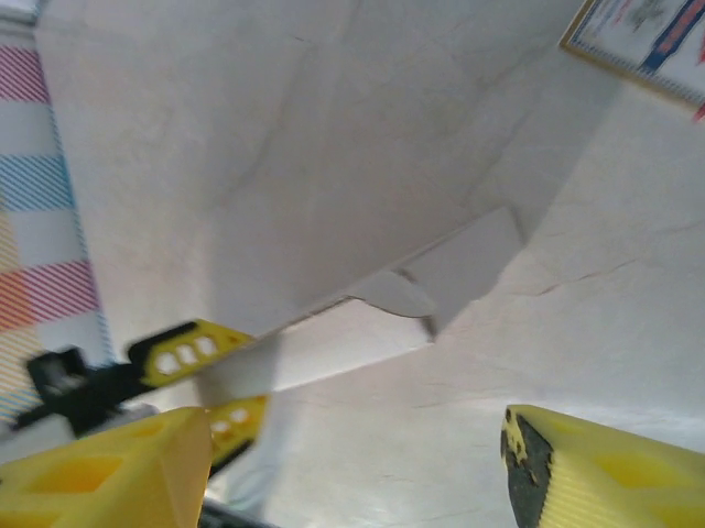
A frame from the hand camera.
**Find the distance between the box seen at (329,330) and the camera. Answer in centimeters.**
16.9 cm

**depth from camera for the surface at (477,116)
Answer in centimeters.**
25.4 cm

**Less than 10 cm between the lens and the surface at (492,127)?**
No

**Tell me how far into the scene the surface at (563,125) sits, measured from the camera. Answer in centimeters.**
22.7 cm

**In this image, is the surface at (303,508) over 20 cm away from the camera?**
Yes

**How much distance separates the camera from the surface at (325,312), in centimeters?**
16.4 cm

